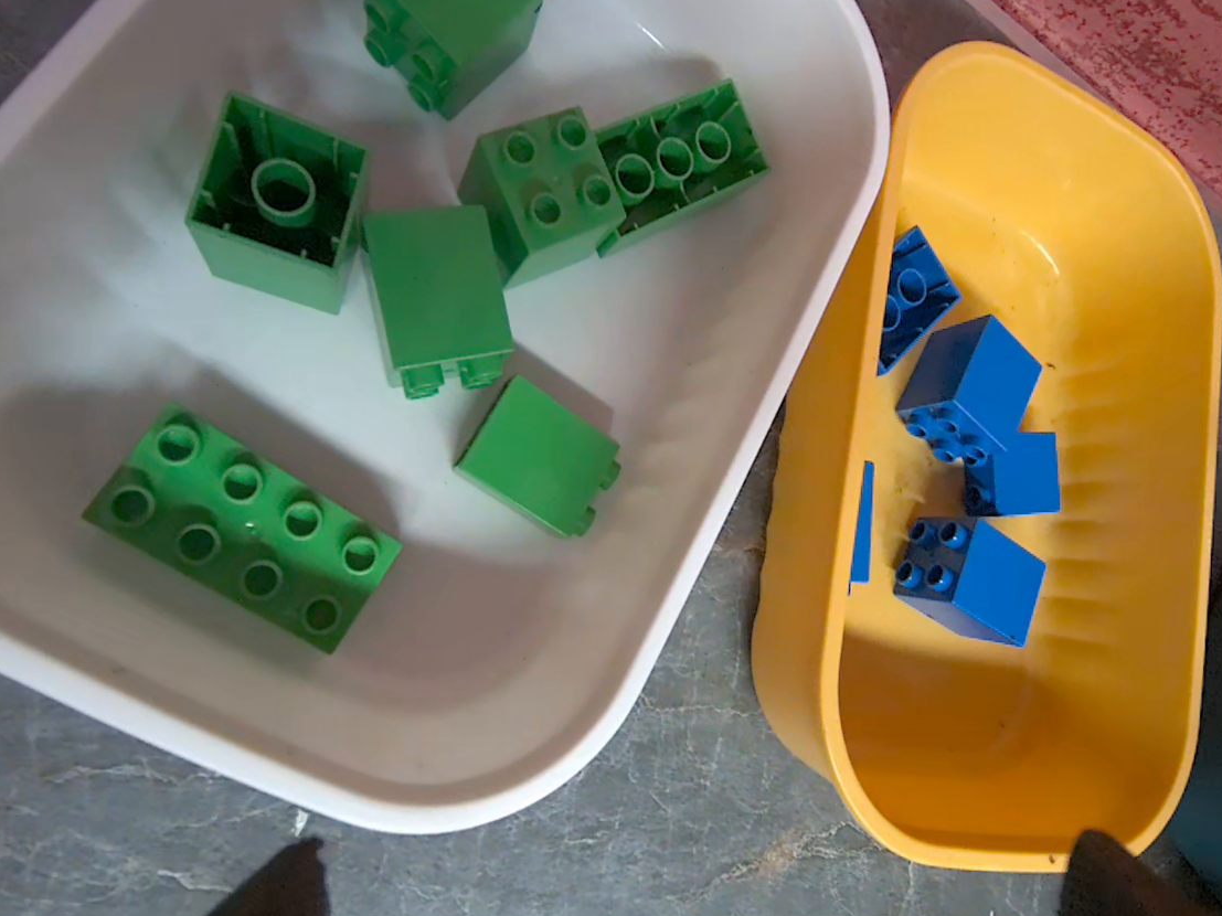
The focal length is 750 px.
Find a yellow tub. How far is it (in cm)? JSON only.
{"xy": [980, 751], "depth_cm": 30.2}
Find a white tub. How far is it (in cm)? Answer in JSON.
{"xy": [31, 313], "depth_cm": 16.8}
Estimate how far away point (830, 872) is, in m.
0.28
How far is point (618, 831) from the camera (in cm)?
24.3
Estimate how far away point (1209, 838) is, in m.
0.32
